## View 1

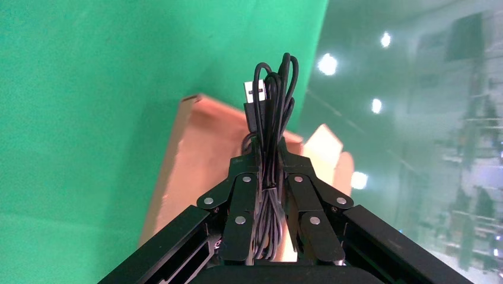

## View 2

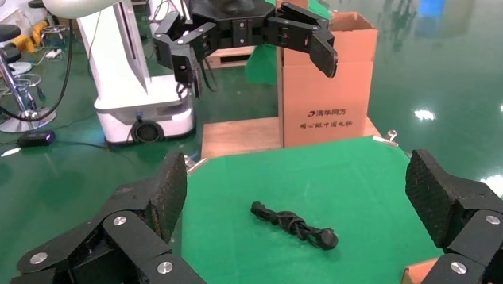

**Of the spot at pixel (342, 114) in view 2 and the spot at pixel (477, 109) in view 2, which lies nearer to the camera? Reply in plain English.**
Of the two, the spot at pixel (342, 114) in view 2 and the spot at pixel (477, 109) in view 2, the one nearest the camera is the spot at pixel (342, 114) in view 2.

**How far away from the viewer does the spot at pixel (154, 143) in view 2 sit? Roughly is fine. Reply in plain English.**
From where the picture was taken, the spot at pixel (154, 143) in view 2 is about 106 cm away.

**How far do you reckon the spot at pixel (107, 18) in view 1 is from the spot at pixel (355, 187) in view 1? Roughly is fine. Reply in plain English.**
The estimated distance from the spot at pixel (355, 187) in view 1 to the spot at pixel (107, 18) in view 1 is 51 cm.

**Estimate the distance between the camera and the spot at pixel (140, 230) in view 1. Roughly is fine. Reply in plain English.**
Relative to the camera, the spot at pixel (140, 230) in view 1 sits at a depth of 29 cm.

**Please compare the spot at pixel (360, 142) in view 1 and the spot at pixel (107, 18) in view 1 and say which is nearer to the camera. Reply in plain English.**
Of the spot at pixel (360, 142) in view 1 and the spot at pixel (107, 18) in view 1, the shallower in depth is the spot at pixel (107, 18) in view 1.

